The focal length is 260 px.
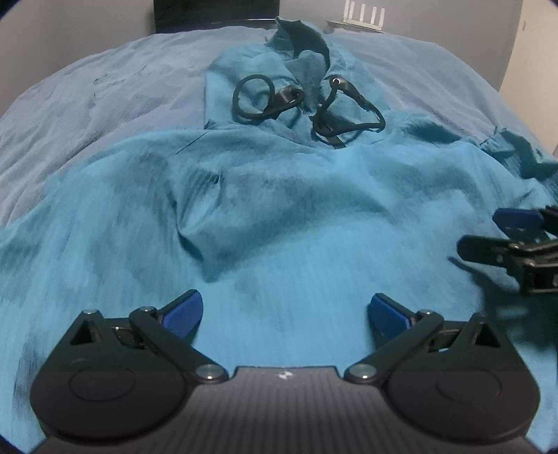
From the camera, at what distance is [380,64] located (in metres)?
0.527

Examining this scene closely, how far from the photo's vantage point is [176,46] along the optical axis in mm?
546

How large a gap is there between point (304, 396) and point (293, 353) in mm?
83

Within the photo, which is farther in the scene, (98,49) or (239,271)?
(98,49)

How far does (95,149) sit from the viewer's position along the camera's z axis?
0.216 m

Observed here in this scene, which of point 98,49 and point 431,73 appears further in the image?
point 98,49

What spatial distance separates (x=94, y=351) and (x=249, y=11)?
1720 millimetres

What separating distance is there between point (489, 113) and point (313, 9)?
1.395 m

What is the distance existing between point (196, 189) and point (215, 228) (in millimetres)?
37

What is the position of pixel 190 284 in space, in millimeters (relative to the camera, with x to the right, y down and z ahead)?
(-58, 34, 152)

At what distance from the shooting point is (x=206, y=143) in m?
0.202

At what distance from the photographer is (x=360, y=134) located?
0.908ft

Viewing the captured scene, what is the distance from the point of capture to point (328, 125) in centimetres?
28.2

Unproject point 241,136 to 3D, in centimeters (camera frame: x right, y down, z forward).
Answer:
(-3.6, -8.0, 21.0)

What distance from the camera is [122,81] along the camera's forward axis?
38.9 centimetres

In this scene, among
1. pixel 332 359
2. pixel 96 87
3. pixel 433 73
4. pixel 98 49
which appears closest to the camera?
pixel 332 359

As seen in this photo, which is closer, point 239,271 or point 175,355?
point 175,355

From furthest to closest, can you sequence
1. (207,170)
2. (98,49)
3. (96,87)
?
(98,49) → (96,87) → (207,170)

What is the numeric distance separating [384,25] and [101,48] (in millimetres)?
1971

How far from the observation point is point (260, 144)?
211 millimetres

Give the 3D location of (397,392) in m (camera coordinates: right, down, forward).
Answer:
(0.028, 0.040, 0.050)

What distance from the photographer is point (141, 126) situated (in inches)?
10.01

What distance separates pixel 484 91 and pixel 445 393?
780 millimetres
